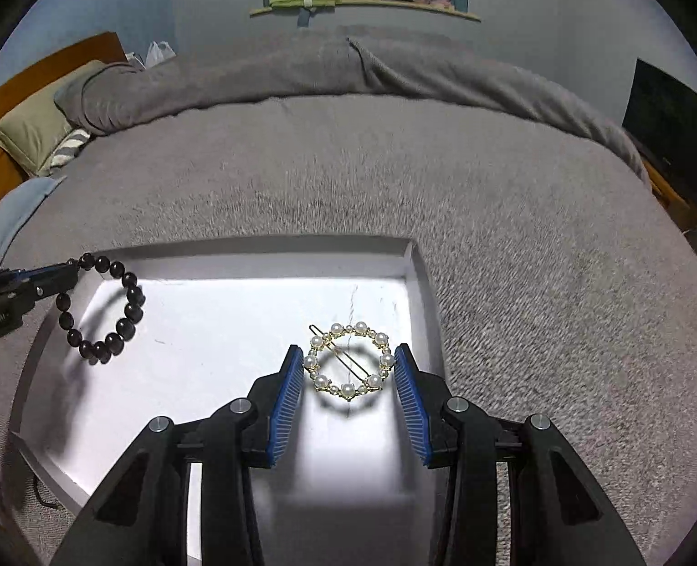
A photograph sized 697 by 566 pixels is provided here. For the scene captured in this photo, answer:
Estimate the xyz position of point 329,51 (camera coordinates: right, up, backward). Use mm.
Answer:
(-40, 496, -449)

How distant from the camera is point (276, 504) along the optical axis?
0.10 meters

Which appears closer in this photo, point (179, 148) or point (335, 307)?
point (335, 307)

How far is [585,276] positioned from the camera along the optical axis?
175 millimetres

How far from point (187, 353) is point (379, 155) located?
275 mm

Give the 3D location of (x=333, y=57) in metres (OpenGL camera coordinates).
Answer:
(-0.030, 0.467, -0.442)

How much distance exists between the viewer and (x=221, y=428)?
0.218 feet

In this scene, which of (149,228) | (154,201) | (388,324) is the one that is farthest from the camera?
(154,201)

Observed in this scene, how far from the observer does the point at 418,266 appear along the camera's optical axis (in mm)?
150

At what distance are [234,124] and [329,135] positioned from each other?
20.5 centimetres

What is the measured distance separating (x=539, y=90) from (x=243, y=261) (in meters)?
0.66

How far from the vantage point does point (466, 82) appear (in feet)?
1.38

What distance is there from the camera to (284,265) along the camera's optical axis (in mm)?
177

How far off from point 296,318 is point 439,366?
8.9 cm

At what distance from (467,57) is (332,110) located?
338 millimetres

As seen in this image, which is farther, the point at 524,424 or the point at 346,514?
the point at 346,514

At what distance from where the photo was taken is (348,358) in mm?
144

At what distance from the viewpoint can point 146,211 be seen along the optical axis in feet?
0.85

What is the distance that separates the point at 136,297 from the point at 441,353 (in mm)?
213

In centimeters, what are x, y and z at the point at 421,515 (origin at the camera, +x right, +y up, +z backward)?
(3.4, -10.7, -9.3)

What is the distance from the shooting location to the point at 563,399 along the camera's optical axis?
0.12 metres

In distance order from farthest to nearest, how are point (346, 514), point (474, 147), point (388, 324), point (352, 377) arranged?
point (474, 147) > point (388, 324) > point (352, 377) > point (346, 514)
